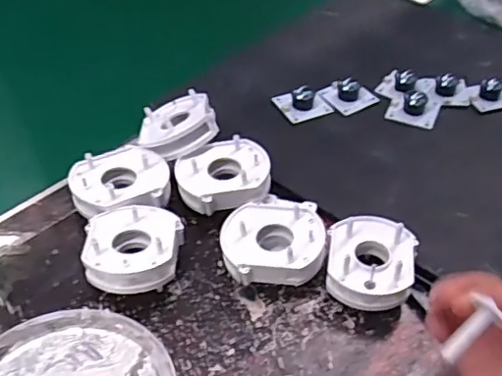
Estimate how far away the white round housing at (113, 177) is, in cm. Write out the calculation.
Endpoints: (68, 187), (170, 171)
True size: about 7.9 cm
Apparent size = sqrt((170 - 68)^2 + (187 - 171)^2) = 103 px
Focal length: about 570 px
Distance from the camera = focal length * true size / apparent size = 570 * 7.9 / 103 = 43.7 cm
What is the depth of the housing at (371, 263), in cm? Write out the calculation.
Endpoints: (371, 216), (371, 311)
True size: about 6.7 cm
Apparent size = 311 - 216 = 95 px
Distance from the camera = focal length * true size / apparent size = 570 * 6.7 / 95 = 40.2 cm
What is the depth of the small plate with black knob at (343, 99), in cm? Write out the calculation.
Endpoints: (317, 92), (380, 101)
True size: about 6.1 cm
Apparent size = sqrt((380 - 317)^2 + (101 - 92)^2) = 64 px
Distance from the camera = focal length * true size / apparent size = 570 * 6.1 / 64 = 54.3 cm
